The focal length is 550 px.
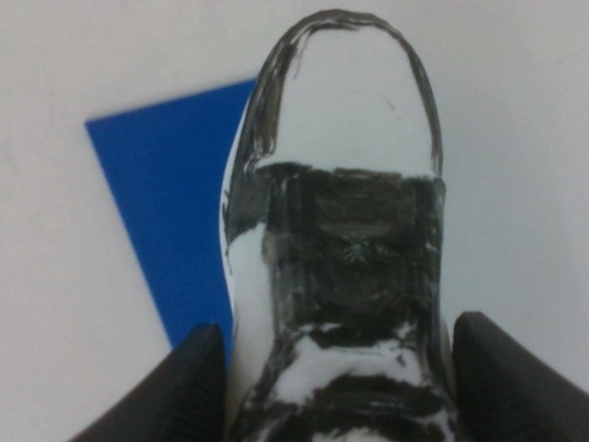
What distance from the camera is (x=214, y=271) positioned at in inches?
8.03

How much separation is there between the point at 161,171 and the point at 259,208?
97 mm

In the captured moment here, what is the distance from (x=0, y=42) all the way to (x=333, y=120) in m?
0.127

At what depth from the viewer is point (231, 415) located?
92 mm

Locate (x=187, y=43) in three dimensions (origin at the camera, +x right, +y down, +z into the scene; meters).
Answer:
(-0.035, -0.058, 0.186)

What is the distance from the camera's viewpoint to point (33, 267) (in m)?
0.194

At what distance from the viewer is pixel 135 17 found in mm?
182

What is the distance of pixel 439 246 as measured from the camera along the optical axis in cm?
18.7

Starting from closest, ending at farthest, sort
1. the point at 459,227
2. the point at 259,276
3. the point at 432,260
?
1. the point at 259,276
2. the point at 432,260
3. the point at 459,227

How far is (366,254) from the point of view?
9.8 centimetres

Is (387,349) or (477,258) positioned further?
(477,258)

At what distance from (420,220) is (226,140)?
2.84 inches

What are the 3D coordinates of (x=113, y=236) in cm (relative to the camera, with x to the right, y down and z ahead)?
(-6.2, 0.5, 19.6)

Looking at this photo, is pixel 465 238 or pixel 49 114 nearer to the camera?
pixel 49 114

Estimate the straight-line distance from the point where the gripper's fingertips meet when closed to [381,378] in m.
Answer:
0.029

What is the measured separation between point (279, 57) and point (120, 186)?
0.322ft

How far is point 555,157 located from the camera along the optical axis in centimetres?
21.0

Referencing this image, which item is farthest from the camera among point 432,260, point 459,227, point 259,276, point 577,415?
point 459,227

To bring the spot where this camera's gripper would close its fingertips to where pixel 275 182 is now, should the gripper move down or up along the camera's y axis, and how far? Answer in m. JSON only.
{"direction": "up", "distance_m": 0.036}

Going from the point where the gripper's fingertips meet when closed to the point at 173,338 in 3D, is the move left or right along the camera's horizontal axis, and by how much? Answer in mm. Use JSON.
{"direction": "left", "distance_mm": 56}

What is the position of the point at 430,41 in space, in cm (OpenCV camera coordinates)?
(4.8, -6.4, 19.5)

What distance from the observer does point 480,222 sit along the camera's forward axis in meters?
0.212

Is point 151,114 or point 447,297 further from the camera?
point 447,297

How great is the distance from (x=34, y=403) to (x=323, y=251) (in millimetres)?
154

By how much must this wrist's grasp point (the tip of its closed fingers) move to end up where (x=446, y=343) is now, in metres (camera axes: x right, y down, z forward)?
(0.032, 0.006, 0.041)

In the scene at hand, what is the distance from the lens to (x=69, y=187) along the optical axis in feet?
0.625
